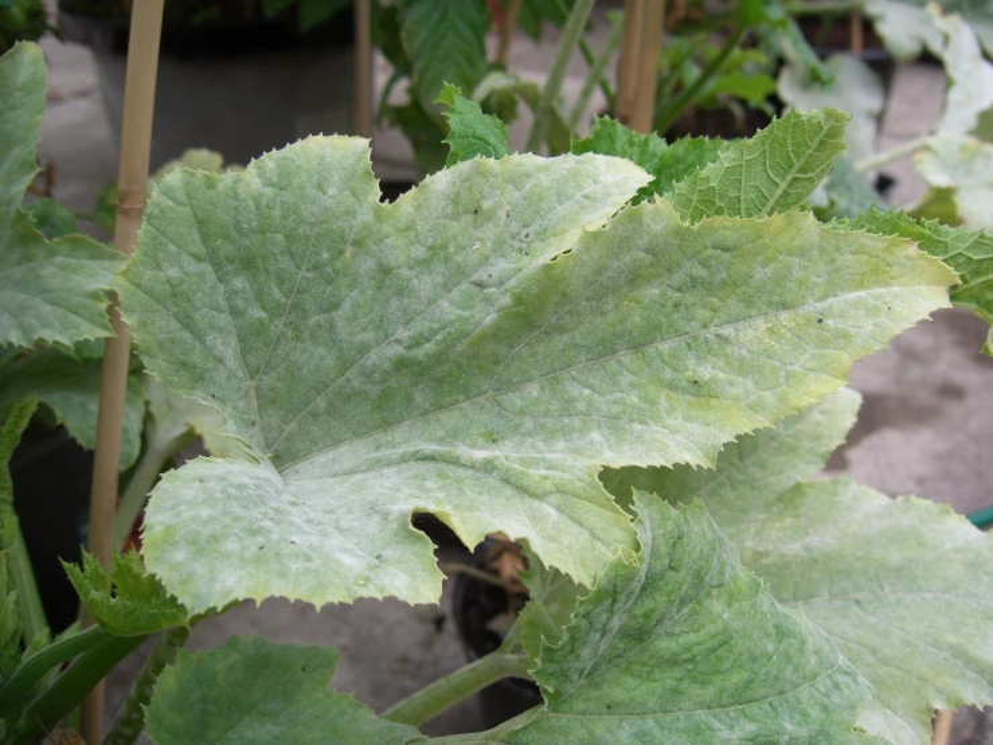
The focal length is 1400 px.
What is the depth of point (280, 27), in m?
1.21
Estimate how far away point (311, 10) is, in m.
1.15
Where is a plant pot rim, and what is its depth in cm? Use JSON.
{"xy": [210, 35], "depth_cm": 117.4}
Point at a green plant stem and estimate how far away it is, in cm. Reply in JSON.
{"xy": [457, 687], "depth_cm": 57.1}
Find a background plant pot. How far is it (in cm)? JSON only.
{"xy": [231, 84], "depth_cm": 122.7}
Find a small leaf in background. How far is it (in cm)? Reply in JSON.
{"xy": [765, 170], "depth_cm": 51.3}
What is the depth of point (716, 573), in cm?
48.3
